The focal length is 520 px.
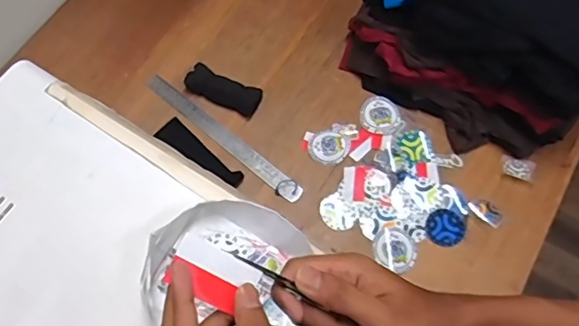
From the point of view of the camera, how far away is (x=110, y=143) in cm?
63.8

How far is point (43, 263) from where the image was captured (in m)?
0.581

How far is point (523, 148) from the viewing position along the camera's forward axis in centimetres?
80.9

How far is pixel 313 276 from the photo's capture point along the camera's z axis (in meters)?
0.365

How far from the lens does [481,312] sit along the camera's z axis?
0.395 meters

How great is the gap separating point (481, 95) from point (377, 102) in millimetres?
156

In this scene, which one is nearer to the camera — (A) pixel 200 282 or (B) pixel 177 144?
(A) pixel 200 282

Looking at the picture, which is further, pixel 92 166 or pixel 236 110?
pixel 236 110

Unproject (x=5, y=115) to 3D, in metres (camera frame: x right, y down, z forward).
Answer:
(-0.363, -0.060, 0.643)

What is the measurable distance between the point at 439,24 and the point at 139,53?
50.4 centimetres

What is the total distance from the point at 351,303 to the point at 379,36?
0.537 metres

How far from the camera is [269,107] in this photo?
0.850 m

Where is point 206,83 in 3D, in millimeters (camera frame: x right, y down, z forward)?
(-138, -132, 852)

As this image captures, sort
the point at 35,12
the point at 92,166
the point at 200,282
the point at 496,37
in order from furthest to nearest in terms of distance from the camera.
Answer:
1. the point at 35,12
2. the point at 496,37
3. the point at 92,166
4. the point at 200,282

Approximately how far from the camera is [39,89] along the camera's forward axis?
66.7 cm

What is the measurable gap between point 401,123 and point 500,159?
0.156 metres

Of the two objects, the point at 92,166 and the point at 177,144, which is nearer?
the point at 92,166

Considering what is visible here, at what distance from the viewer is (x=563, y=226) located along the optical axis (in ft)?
5.293

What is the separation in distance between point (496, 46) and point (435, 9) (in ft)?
0.310

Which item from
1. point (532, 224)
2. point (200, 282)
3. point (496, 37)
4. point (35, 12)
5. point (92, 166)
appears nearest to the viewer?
point (200, 282)

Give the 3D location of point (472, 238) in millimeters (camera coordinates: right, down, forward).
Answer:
(262, 108, 780)

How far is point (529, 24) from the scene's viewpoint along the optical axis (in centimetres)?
69.8

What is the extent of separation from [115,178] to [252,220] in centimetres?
17.6
